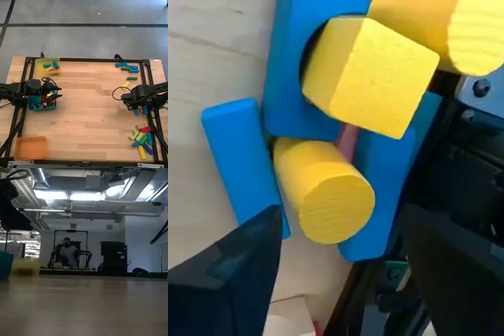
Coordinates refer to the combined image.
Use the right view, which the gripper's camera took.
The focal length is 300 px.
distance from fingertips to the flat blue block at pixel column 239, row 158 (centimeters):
6
